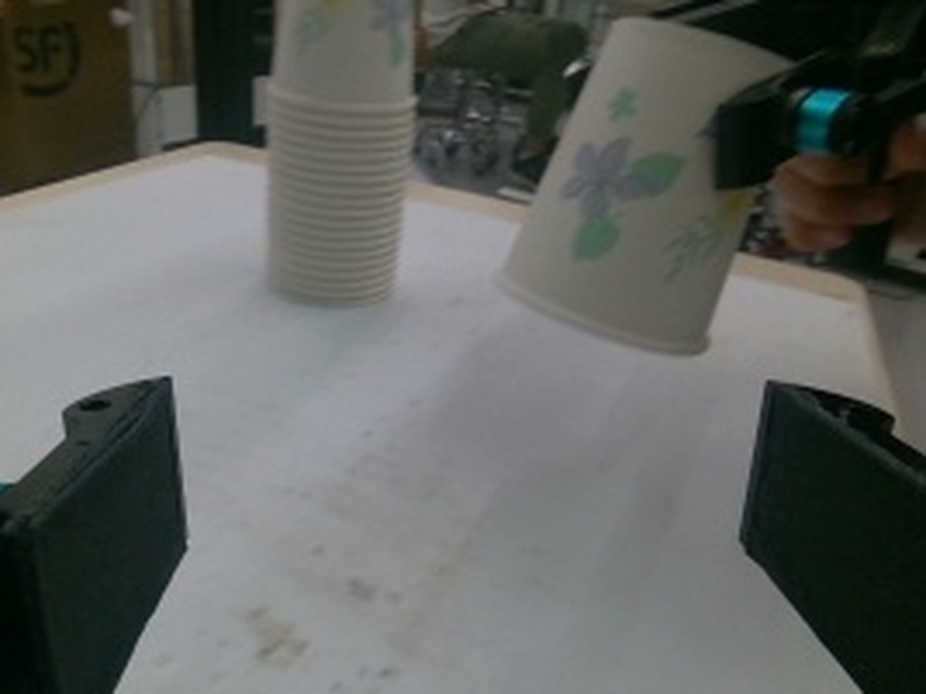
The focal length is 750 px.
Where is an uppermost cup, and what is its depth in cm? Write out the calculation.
Position in the image: (343, 39)
Edges: (278, 51), (412, 51)
Apparent span = 412 - 278 = 134 px
Real span ≈ 6.2 cm
Depth = focal length * real span / apparent span = 750 * 6.2 / 134 = 34.7 cm
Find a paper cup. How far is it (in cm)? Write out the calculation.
Position in the image: (623, 250)
Edges: (558, 151), (749, 213)
Apparent span = sqrt((749 - 558)^2 + (213 - 151)^2) = 201 px
Real span ≈ 5.6 cm
Depth = focal length * real span / apparent span = 750 * 5.6 / 201 = 20.9 cm
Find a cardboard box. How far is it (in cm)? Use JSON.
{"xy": [43, 63], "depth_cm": 220.7}
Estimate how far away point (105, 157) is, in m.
2.448
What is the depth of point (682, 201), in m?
0.202
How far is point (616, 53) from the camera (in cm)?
20.7
